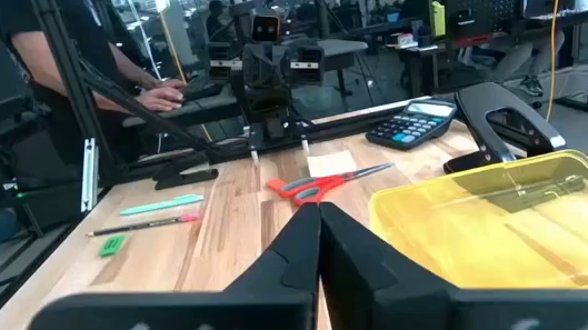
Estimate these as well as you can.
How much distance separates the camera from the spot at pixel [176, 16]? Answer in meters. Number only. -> 3.37
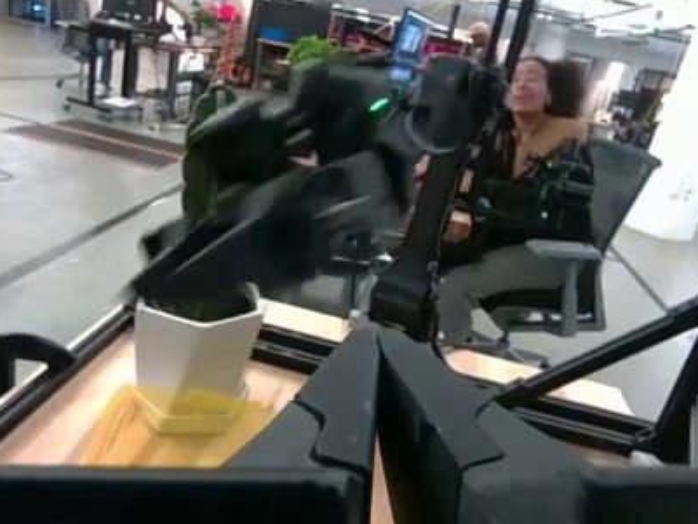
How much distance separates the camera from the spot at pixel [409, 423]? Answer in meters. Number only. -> 0.08
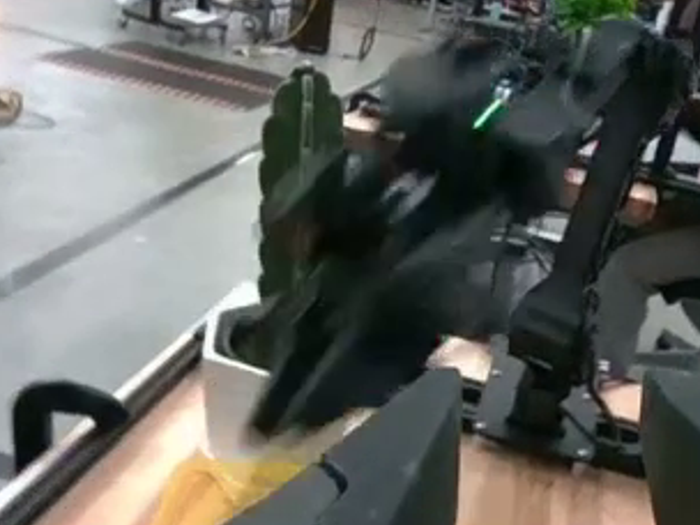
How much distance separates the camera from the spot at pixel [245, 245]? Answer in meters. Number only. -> 3.11
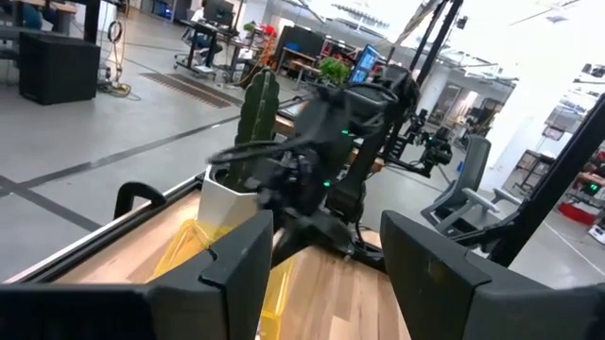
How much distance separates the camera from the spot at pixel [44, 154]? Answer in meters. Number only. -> 2.13
